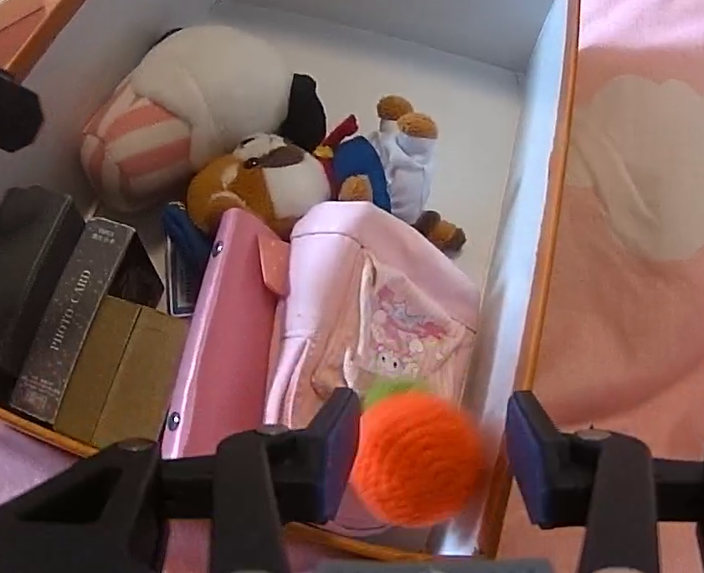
Camera distance of the orange box at (552, 194)? Reply in plain English. -> The camera sees the orange box at (552, 194) at a depth of 21.0 cm.
Please tell me the depth of the blurred orange crochet ball at (418, 467) as seen from the camera. Reply in plain English. -> The range from the camera to the blurred orange crochet ball at (418, 467) is 15.1 cm.
Pixel (228, 489) — depth? Reply in plain English. -> In camera coordinates, pixel (228, 489) has a depth of 8.2 cm.
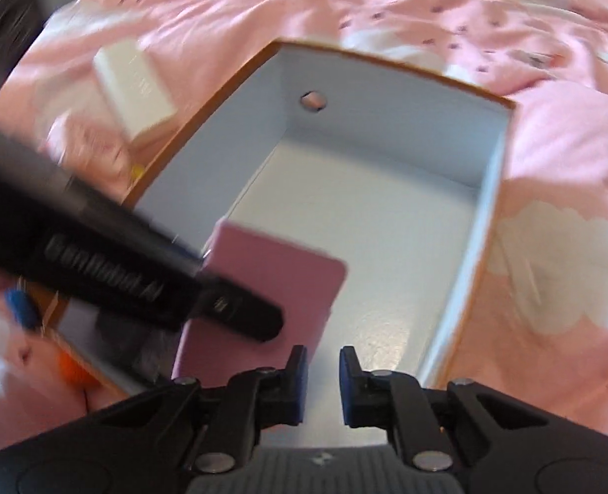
Camera distance of pixel (566, 130)? Reply in plain English. -> The camera sees pixel (566, 130) at a depth of 28.9 cm.
Please tell me the depth of pixel (289, 168) as seen from the camera. Reply in plain English. -> The range from the camera to pixel (289, 168) is 37.1 cm.
Pixel (508, 109) — depth? Reply in plain English. -> In camera coordinates, pixel (508, 109) has a depth of 24.4 cm.
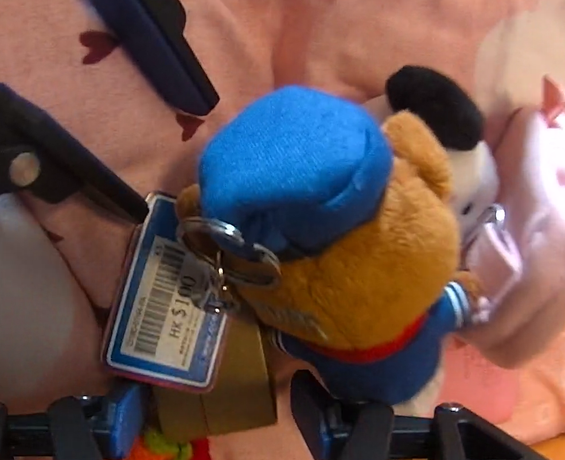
Camera distance of the teddy bear keychain at (344, 246)? Reply in plain English. -> The camera sees the teddy bear keychain at (344, 246) at a depth of 8.9 cm.
Please tell me the depth of the small brass-coloured box at (229, 384) as seen from the camera. Reply in plain English. -> The range from the camera to the small brass-coloured box at (229, 384) is 13.0 cm.
Pixel (436, 123) — depth? Reply in plain English. -> In camera coordinates, pixel (436, 123) has a depth of 12.9 cm.
